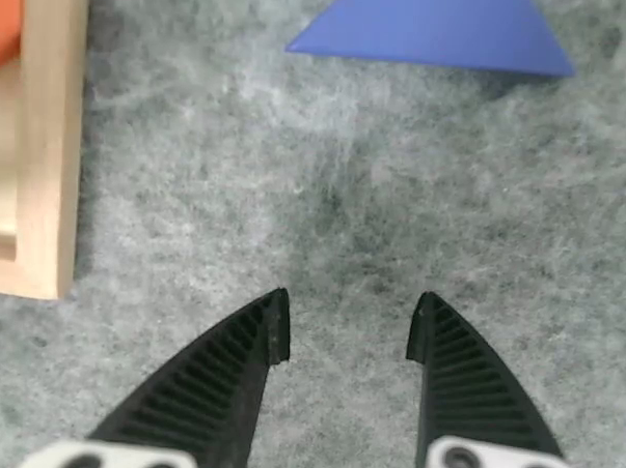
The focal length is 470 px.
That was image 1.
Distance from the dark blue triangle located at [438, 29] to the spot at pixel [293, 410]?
approx. 0.110 m
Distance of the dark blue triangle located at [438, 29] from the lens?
approx. 0.104 m
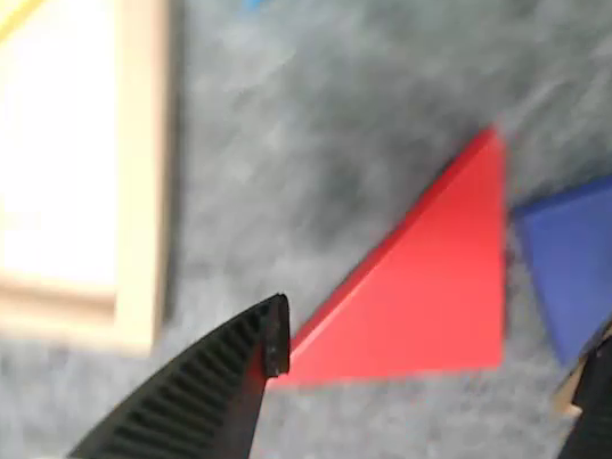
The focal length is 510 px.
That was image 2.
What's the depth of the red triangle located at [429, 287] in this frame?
approx. 0.134 m
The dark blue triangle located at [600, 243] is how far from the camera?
approx. 0.127 m
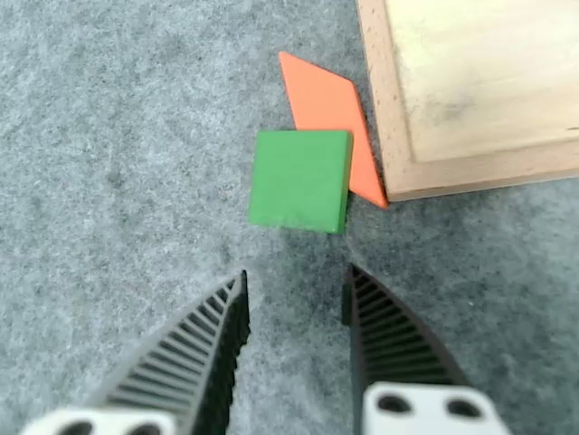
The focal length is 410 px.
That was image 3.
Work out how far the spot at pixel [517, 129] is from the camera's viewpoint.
approx. 0.136 m
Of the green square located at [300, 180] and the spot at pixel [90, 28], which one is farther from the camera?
the spot at pixel [90, 28]
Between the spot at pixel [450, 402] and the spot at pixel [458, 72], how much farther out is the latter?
approx. 0.071 m
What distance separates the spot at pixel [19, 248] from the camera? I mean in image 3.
approx. 0.176 m
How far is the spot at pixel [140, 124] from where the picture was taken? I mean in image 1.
approx. 0.118 m
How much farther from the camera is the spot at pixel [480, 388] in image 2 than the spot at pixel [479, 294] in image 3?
0.025 m
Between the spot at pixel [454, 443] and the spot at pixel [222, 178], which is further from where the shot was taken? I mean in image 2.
the spot at pixel [454, 443]
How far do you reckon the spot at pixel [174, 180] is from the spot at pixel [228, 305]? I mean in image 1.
approx. 0.037 m
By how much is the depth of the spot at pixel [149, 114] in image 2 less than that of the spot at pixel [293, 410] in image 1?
0.021 m
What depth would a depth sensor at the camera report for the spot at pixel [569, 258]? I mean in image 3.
approx. 0.128 m
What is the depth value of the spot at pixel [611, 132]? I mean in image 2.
approx. 0.123 m
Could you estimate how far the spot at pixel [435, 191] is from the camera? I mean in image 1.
approx. 0.123 m
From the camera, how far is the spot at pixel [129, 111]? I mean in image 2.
approx. 0.120 m
